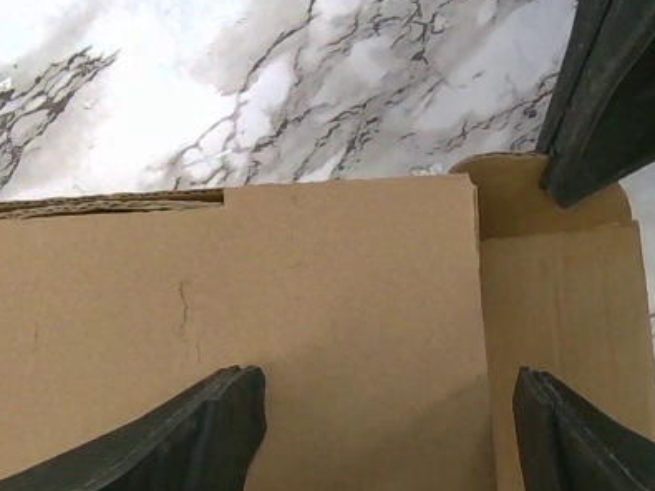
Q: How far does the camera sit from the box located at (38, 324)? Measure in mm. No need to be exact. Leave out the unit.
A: 151
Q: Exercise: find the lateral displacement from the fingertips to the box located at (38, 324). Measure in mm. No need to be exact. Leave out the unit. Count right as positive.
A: -80
